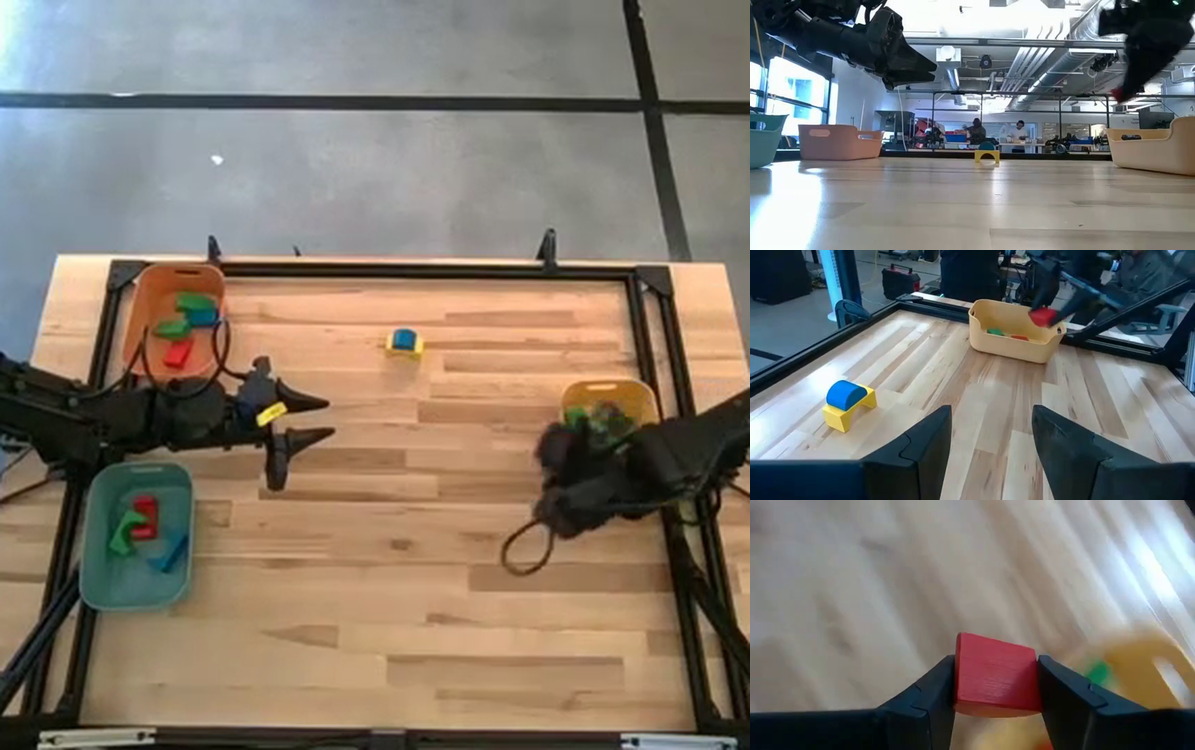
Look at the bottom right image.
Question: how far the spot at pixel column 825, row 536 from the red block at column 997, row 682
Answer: around 22.2cm

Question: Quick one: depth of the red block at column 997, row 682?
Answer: around 8.9cm

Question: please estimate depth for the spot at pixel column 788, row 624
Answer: around 19.6cm

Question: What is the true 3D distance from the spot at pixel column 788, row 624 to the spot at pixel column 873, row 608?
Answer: around 7.1cm

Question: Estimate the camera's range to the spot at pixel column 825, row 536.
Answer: around 21.2cm

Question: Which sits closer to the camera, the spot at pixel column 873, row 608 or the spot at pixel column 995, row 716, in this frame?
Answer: the spot at pixel column 995, row 716

